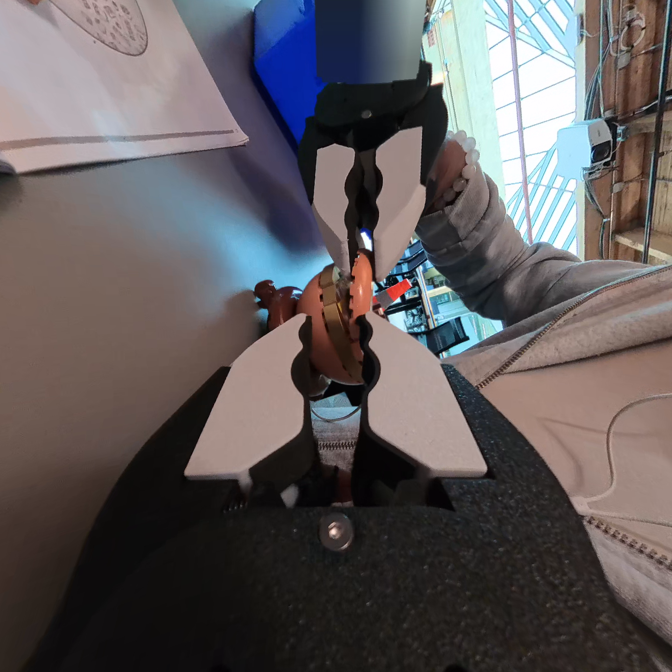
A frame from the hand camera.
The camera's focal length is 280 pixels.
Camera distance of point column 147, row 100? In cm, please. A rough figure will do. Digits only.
15

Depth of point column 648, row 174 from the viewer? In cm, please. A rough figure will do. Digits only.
307

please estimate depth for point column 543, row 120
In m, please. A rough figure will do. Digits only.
4.29

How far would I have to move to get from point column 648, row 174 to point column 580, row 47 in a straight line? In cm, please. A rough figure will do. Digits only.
151

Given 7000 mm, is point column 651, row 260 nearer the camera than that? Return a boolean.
true

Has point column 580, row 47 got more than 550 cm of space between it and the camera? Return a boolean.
false

